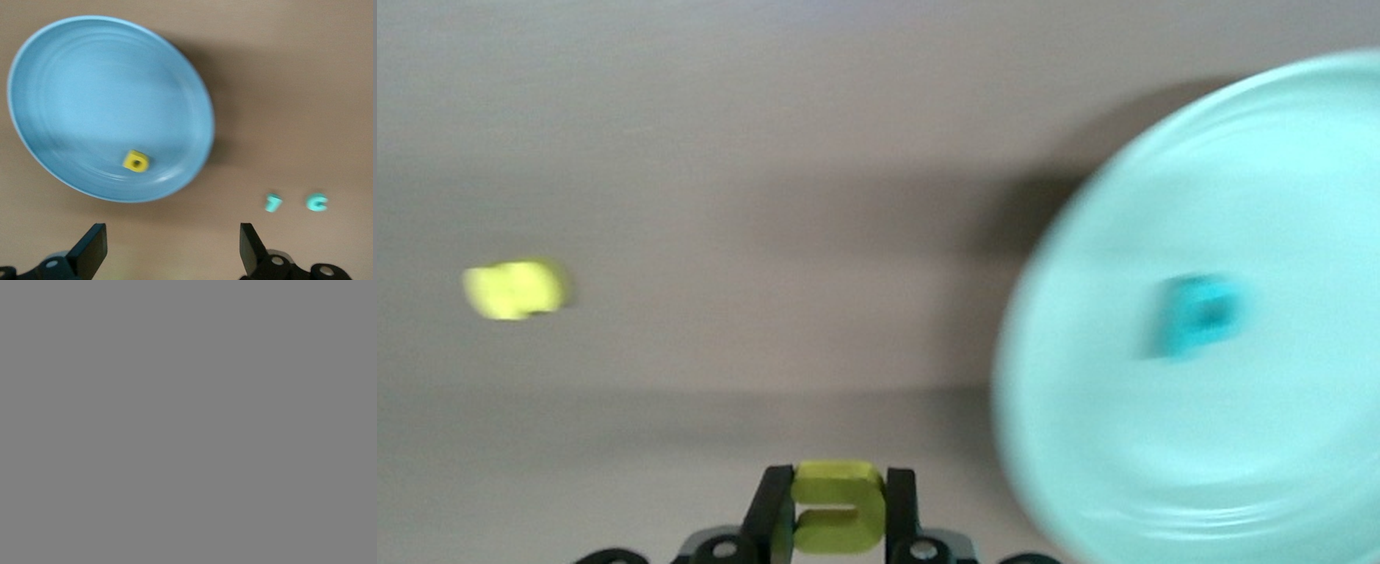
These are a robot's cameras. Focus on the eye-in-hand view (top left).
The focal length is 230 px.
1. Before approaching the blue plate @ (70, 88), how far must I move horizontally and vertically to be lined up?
left 10.8 centimetres; up 11.1 centimetres
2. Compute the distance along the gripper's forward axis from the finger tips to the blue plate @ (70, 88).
approx. 7.2 centimetres
